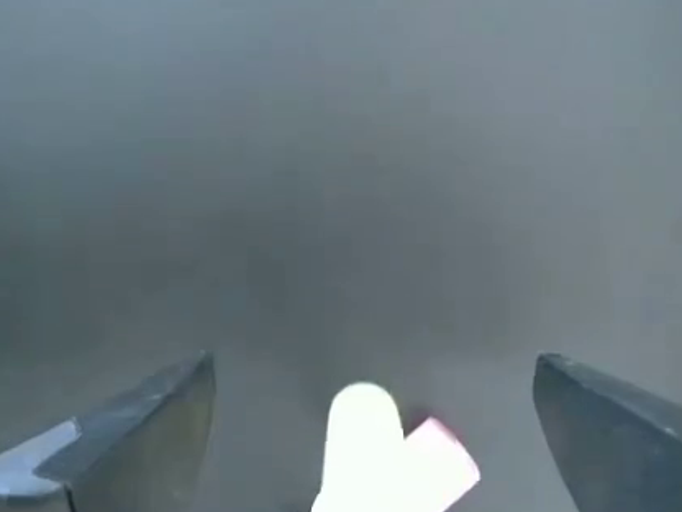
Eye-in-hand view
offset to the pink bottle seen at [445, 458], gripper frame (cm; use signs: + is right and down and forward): (3, 7, 6)
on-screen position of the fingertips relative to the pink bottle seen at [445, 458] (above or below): above
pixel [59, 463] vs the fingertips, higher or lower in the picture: lower
